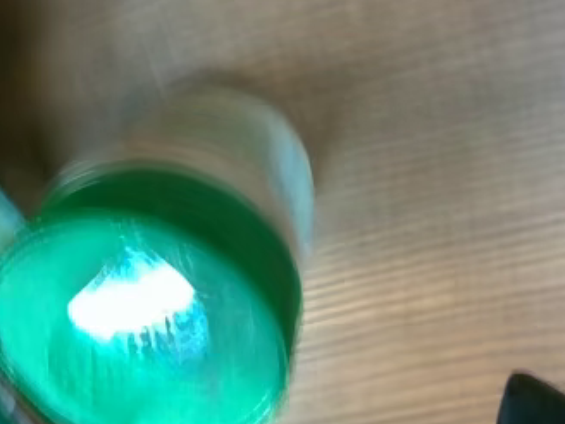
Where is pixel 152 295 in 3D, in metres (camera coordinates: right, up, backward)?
(-0.025, -0.016, -0.105)

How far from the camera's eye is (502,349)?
0.687ft

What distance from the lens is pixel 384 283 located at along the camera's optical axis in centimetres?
20.1

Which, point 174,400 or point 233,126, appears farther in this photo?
point 233,126

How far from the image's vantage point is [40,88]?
17.7 cm

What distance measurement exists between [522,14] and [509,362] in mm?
123

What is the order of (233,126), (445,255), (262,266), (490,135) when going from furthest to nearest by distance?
1. (445,255)
2. (490,135)
3. (233,126)
4. (262,266)

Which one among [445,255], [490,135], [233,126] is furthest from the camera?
[445,255]

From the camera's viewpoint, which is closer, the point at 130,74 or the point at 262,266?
the point at 262,266

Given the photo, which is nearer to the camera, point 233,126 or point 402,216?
point 233,126

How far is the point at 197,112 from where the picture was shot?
157mm

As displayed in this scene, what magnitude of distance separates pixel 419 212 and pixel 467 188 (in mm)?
16

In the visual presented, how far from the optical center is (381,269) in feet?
0.65

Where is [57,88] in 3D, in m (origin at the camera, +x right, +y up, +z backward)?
(-0.074, 0.041, -0.176)

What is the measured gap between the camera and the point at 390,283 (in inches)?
7.90

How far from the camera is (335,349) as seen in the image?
0.715ft

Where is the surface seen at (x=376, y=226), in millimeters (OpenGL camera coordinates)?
(31, -5, -190)

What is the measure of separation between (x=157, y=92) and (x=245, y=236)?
0.08 meters

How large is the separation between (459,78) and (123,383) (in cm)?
12.2

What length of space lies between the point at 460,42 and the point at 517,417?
4.10 inches

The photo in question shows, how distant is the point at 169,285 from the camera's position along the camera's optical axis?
105 millimetres

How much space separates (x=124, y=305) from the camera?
4.20 inches

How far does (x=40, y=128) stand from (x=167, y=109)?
50mm
